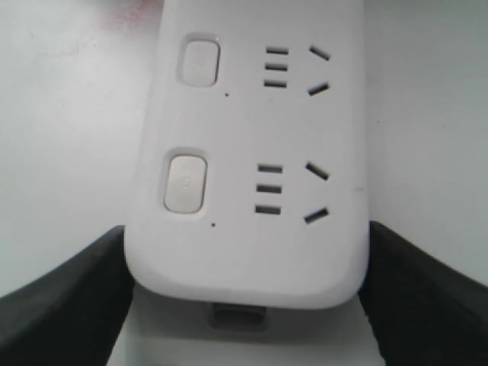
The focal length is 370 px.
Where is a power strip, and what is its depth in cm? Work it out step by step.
Position in the image: (252, 244)
Endpoints: (140, 154), (366, 154)
Size in the image = 366 - 140 = 226 px
Physical size ~ 6.3 cm
Distance = focal length * physical size / size in the image = 370 * 6.3 / 226 = 10.3 cm
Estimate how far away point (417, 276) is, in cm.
8.5
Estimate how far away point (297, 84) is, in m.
0.110
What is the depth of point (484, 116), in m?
0.154
